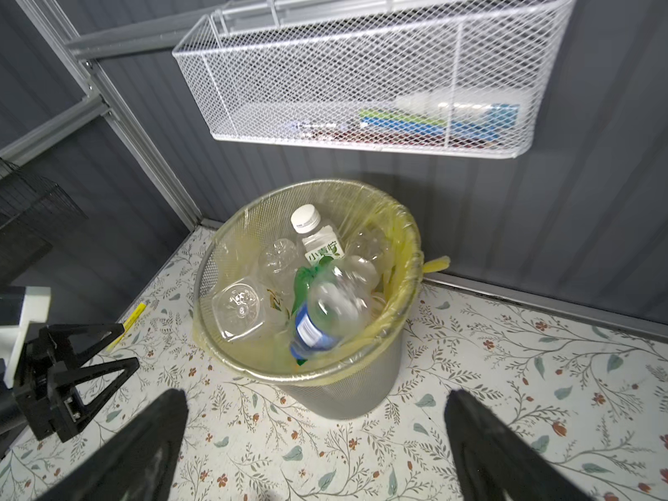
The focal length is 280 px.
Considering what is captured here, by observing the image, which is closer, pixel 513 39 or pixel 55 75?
pixel 513 39

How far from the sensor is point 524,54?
222 mm

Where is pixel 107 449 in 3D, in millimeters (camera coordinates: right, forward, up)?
(-56, 66, -46)

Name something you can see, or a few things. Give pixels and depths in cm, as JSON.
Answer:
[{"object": "blue label", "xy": [313, 333], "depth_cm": 28.5}]

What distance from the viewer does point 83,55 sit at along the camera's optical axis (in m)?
0.534

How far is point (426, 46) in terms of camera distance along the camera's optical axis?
0.234 meters

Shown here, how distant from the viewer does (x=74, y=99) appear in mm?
569

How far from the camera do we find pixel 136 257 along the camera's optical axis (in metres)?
0.742

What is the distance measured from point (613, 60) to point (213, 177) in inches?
27.97

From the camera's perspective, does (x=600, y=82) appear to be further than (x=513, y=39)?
Yes

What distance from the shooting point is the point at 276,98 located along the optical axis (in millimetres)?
338

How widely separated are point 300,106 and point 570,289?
0.535 meters

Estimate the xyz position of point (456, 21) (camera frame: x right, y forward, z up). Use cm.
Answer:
(8.6, 20.1, 15.1)

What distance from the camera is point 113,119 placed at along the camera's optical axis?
0.626 meters

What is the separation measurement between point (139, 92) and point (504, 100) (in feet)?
2.219

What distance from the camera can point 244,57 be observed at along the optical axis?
29.8 cm

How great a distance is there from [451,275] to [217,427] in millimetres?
525

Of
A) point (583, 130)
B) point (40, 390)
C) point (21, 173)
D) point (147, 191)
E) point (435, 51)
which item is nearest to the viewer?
point (435, 51)
